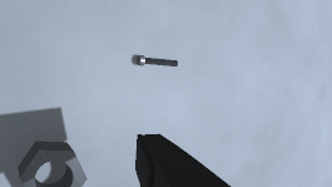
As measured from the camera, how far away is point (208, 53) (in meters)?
0.209

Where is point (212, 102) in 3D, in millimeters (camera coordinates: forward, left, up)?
(216, -33, -6)

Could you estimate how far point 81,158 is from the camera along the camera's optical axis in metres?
0.171

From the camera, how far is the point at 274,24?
243mm

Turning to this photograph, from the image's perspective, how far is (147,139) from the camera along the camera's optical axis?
4.82 inches

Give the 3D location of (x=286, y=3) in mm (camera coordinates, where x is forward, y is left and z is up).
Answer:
(250, -110, 77)

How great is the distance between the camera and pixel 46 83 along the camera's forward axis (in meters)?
0.155

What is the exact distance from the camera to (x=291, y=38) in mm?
257

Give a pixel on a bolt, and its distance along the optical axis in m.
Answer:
(156,62), 0.183 m

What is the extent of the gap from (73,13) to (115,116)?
0.065 metres

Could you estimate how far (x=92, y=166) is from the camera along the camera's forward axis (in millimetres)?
175

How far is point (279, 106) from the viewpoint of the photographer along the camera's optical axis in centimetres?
25.8
